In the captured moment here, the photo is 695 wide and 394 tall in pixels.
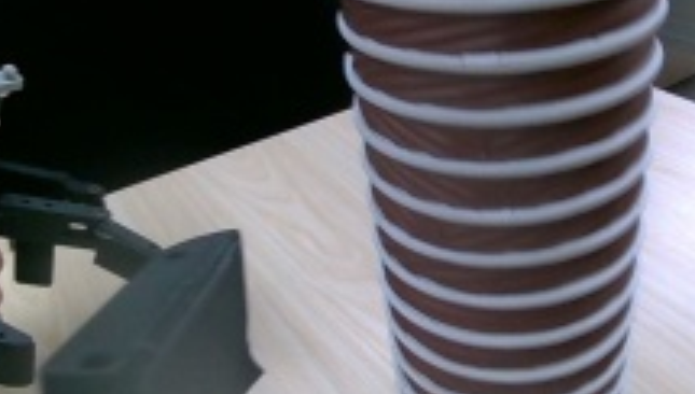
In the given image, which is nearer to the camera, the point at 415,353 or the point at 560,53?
the point at 560,53

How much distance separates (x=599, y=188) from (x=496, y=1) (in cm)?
6.0

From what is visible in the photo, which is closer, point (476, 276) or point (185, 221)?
point (476, 276)

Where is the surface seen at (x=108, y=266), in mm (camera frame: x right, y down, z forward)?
(-114, 34, 353)

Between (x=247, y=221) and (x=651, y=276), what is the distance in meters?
0.283

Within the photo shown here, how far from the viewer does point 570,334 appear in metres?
0.201

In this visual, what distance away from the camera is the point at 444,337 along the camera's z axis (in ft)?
0.693

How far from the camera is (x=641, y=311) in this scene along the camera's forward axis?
0.380 metres

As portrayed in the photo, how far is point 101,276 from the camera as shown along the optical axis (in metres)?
0.494

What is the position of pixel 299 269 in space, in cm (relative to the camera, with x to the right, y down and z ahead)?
(-3.0, 4.8, 46.5)

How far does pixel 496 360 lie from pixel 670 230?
0.281 meters

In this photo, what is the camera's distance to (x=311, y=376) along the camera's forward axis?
38.0cm

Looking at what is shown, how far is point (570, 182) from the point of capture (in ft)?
0.573

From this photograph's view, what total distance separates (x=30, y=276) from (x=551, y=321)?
273mm

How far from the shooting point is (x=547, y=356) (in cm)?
20.7

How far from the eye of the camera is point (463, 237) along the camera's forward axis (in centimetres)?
18.6

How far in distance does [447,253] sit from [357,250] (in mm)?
282

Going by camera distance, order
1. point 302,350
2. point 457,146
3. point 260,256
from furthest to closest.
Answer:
point 260,256
point 302,350
point 457,146

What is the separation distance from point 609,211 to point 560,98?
4.1cm

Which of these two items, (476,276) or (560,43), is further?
(476,276)

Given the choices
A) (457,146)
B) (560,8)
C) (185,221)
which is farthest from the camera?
(185,221)

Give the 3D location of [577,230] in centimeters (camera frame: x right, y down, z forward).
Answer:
(6.2, 0.9, 18.3)

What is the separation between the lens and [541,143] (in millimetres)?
168
